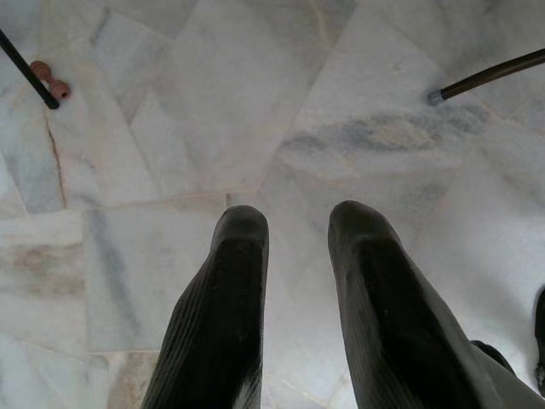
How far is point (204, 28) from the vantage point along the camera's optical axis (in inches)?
29.67

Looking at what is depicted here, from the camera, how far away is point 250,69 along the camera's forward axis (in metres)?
0.712

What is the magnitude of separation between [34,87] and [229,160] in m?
0.474

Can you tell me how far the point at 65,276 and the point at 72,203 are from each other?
164 mm

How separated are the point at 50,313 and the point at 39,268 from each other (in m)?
0.103

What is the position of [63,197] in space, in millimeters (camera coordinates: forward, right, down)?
(784, -480, -17)

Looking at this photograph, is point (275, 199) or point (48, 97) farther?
point (48, 97)

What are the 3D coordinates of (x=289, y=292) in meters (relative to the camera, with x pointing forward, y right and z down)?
(0.657, 0.029, 0.167)

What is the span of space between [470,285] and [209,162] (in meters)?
0.539

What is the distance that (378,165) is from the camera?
2.122 feet

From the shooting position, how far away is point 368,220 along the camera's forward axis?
8.1cm

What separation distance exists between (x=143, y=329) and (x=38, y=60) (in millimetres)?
692

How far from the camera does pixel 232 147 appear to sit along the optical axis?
70.4 cm

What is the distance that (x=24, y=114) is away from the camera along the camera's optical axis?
0.829 metres

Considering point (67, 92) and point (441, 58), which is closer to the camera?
point (441, 58)

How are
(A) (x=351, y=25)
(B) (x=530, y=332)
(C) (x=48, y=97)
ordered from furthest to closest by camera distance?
(C) (x=48, y=97) > (A) (x=351, y=25) > (B) (x=530, y=332)

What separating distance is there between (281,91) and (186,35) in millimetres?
266

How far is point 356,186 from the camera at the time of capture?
651mm

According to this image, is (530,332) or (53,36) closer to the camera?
(530,332)

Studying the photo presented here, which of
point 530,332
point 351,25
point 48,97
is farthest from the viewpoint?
point 48,97

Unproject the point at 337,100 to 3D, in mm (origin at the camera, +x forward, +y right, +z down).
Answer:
(671, 122, -202)

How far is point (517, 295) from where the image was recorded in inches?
23.16

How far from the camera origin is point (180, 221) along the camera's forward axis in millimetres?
716
